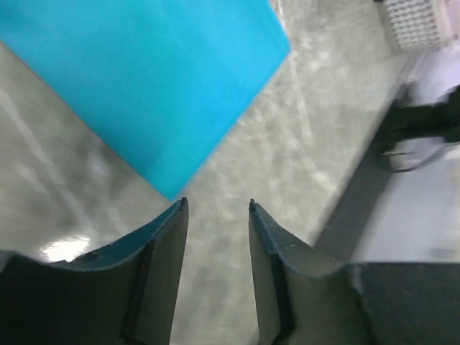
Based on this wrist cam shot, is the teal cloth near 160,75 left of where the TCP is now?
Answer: yep
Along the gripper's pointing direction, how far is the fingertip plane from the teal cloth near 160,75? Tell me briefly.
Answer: 0.121 m along the approach axis.
